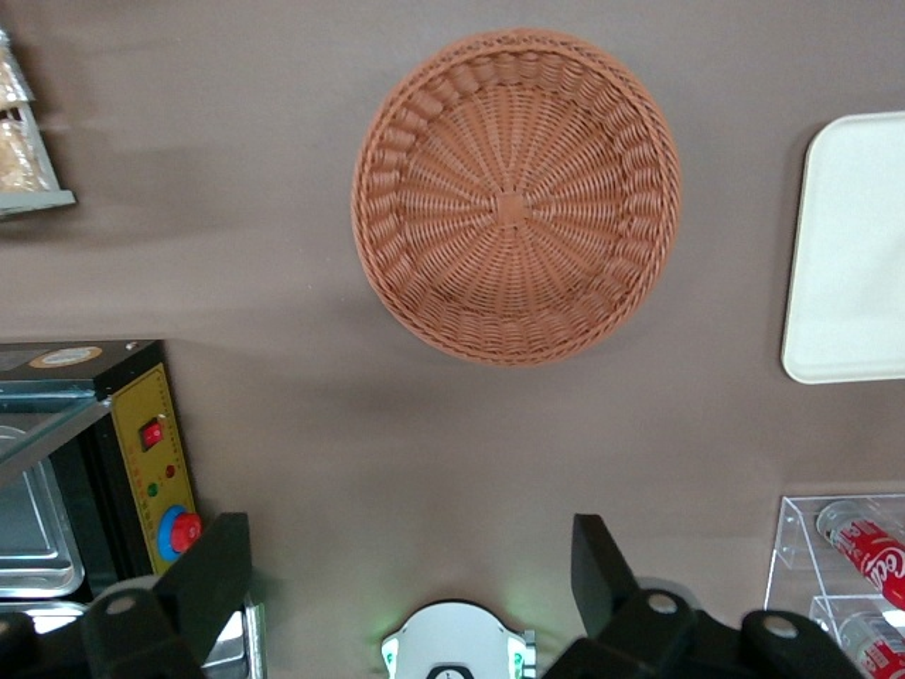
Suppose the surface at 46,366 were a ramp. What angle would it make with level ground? Approx. 87°
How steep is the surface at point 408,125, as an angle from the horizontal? Approx. 59°
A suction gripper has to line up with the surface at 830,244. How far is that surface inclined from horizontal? Approx. 1°
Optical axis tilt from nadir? Approx. 18°
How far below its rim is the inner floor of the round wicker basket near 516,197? Approx. 5 centimetres
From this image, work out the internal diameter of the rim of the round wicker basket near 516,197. Approx. 27 centimetres
